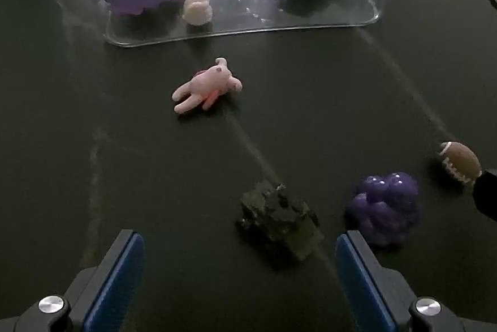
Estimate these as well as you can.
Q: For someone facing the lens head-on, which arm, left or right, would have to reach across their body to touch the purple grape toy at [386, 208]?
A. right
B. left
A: A
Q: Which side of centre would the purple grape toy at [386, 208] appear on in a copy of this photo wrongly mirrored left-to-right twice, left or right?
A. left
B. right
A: B
